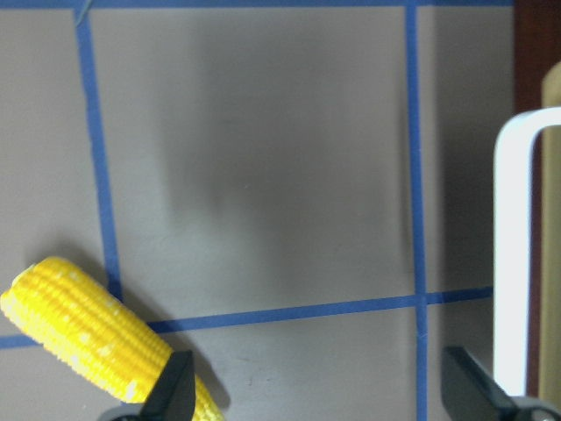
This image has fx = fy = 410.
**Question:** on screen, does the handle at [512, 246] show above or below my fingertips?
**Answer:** Above.

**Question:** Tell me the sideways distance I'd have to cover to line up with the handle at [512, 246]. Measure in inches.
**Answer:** Right 3.5 in.

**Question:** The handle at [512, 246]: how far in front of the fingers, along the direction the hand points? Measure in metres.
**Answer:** 0.025 m.

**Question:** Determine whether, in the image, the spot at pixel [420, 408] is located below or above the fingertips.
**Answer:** Below.

